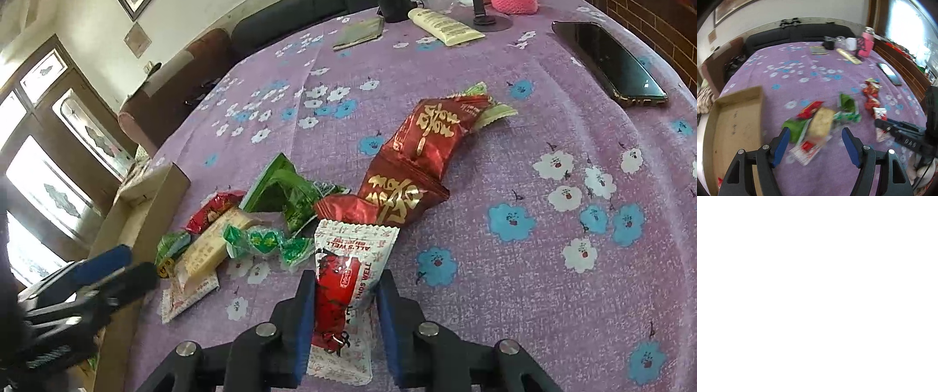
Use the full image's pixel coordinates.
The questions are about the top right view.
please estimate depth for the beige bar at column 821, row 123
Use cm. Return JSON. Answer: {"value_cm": 16.6}
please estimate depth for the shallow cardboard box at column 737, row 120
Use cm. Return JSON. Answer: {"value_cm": 16.9}
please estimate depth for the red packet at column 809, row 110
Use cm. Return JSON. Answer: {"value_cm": 18.0}
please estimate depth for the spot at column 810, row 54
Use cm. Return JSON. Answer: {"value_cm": 39.1}
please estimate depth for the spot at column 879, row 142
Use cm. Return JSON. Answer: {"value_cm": 15.6}
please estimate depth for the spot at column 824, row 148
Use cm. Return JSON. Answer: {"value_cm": 15.5}
